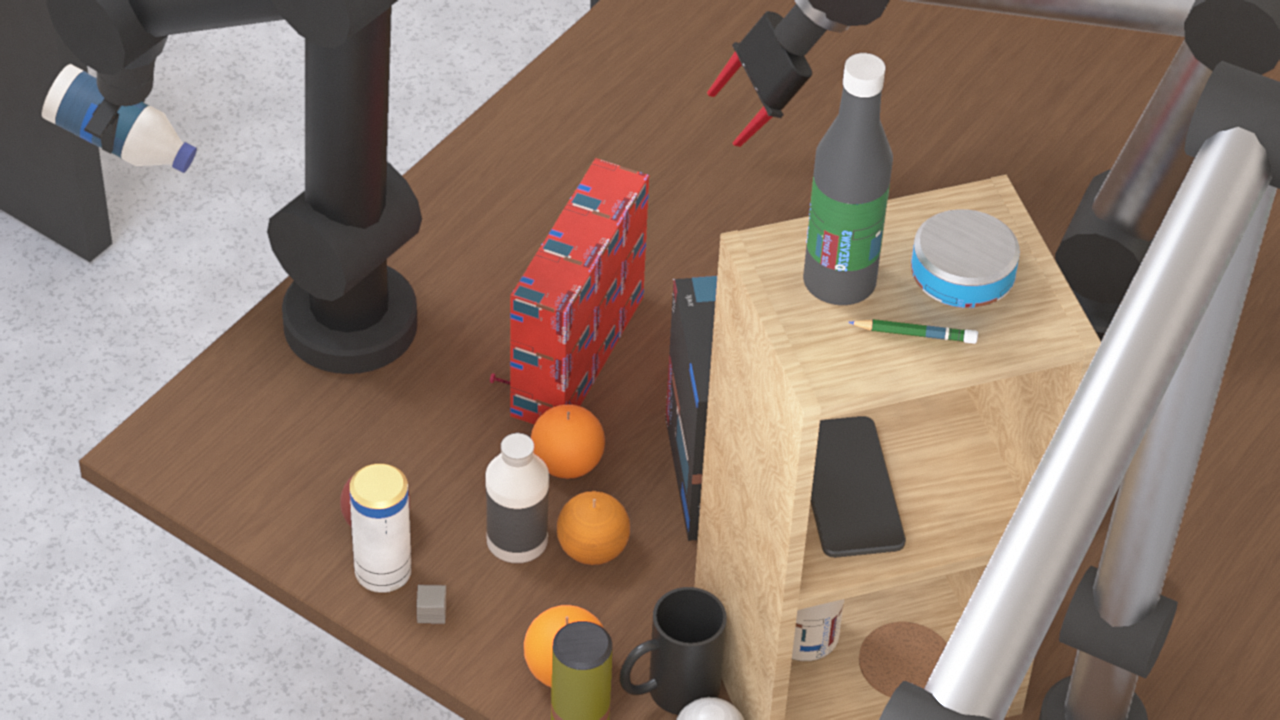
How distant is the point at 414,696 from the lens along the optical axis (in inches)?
146.28

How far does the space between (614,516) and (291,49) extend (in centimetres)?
186.6

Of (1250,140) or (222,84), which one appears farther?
(222,84)

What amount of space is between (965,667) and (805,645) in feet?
2.432

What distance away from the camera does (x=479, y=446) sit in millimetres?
2945

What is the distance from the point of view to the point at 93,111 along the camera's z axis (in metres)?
3.072

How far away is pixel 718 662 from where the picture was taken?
2.701 m

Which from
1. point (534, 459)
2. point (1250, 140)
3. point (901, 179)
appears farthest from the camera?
point (901, 179)

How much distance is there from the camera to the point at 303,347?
2991 mm

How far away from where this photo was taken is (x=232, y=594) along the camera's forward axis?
3.813 metres

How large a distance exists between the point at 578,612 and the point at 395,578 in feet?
0.629

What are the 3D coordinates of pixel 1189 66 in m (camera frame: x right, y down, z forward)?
(0.513, -0.274, 2.787)

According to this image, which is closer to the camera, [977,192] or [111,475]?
[977,192]

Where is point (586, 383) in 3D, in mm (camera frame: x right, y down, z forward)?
(-53, 23, 2979)

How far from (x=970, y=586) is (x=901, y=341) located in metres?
0.470

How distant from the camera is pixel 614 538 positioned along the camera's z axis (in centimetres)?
281.3

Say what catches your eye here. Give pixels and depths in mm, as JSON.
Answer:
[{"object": "coaster", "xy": [900, 655], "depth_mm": 2768}, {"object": "block", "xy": [431, 604], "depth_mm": 2780}]

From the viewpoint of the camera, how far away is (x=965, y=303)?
2.389m
